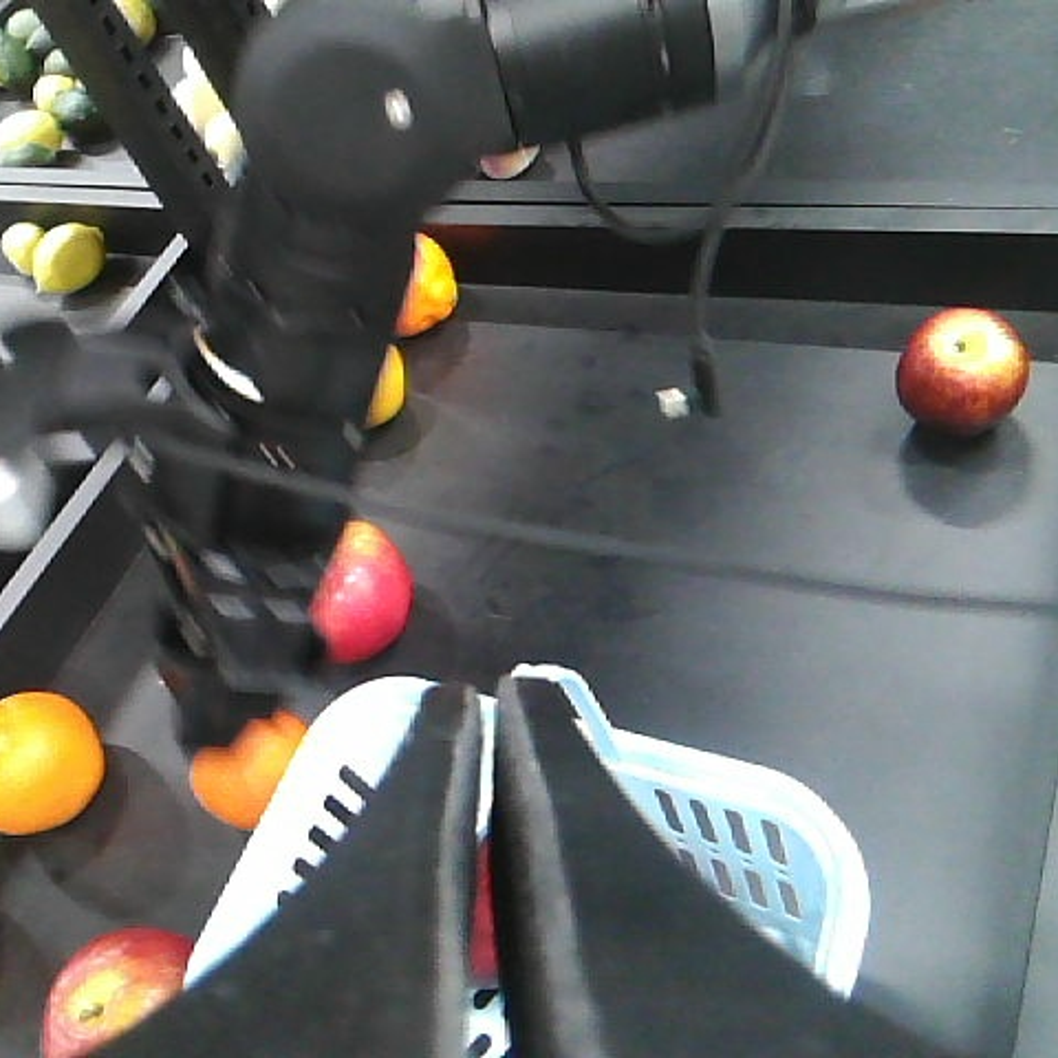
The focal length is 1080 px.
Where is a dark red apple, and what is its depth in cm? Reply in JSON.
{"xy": [964, 364], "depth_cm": 65.0}
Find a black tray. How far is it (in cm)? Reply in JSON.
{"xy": [959, 732], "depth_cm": 59.3}
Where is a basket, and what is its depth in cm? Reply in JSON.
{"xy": [743, 825], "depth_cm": 48.0}
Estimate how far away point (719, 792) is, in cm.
47.5
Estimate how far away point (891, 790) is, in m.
0.59
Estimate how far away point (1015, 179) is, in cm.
83.8
